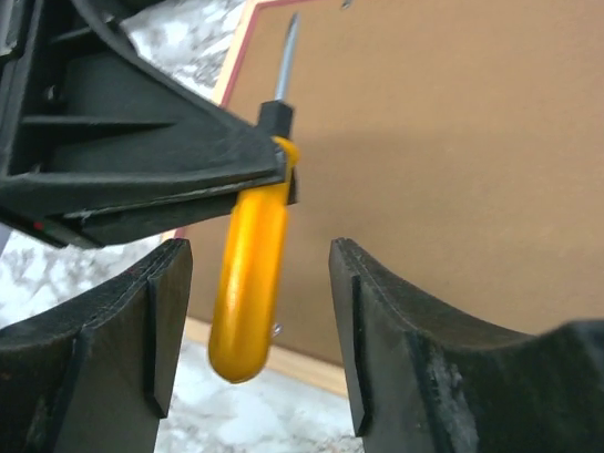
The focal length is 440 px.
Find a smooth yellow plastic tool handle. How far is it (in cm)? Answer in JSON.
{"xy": [242, 330], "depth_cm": 12.0}
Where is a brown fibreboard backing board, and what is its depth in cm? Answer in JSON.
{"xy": [460, 102], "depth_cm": 30.3}
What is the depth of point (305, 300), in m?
0.298
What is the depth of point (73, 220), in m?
0.154
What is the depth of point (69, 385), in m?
0.063
